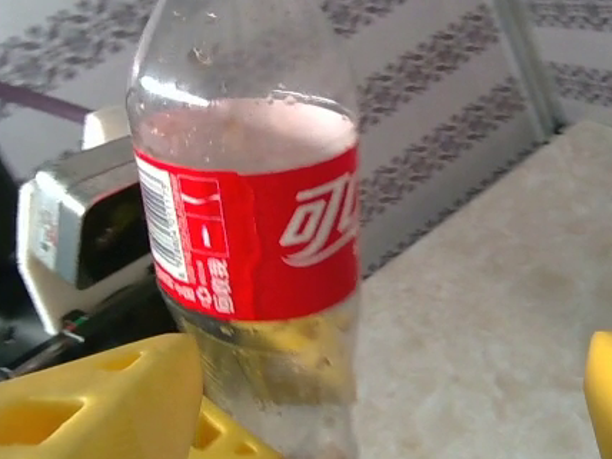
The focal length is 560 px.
(1) In the wrist view, how should the gripper be shifted to sit in line with the cola bottle @ (250, 200)?
Solution: 3.4 centimetres to the left, 0.1 centimetres up
(2) How far to go forward till I'm level with the cola bottle @ (250, 200)?
Solution: 5.0 centimetres
